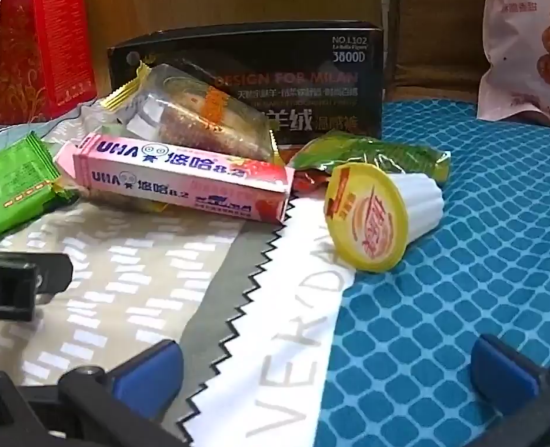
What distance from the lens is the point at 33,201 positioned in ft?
0.813

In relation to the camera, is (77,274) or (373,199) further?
(77,274)

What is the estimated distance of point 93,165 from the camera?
21.8 centimetres

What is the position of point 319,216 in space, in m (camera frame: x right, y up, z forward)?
(0.023, 0.004, 0.228)

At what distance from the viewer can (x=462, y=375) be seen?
5.37 inches

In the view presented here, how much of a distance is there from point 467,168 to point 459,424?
0.173 metres

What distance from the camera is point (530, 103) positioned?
12.81 inches

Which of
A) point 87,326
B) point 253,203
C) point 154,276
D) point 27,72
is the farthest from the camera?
point 27,72

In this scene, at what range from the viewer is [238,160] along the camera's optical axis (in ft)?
0.738

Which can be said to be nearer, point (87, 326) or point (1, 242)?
point (87, 326)

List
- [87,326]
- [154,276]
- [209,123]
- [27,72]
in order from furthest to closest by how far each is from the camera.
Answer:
[27,72] → [209,123] → [154,276] → [87,326]

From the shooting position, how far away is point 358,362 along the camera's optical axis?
0.145m

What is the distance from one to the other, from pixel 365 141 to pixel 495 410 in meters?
0.201

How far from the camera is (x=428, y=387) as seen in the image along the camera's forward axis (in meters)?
0.134

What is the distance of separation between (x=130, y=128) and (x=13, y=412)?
19.5 cm

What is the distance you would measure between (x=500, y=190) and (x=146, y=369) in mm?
210

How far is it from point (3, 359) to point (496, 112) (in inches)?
15.60

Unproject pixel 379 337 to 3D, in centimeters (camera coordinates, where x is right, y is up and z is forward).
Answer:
(3.8, -4.2, 15.4)

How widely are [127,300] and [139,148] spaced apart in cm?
8.2

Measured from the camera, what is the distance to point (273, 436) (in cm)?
12.3

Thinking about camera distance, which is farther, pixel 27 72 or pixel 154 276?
pixel 27 72

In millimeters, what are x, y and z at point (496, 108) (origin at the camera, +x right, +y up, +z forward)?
(194, 105, 345)

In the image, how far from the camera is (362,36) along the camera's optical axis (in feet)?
0.908
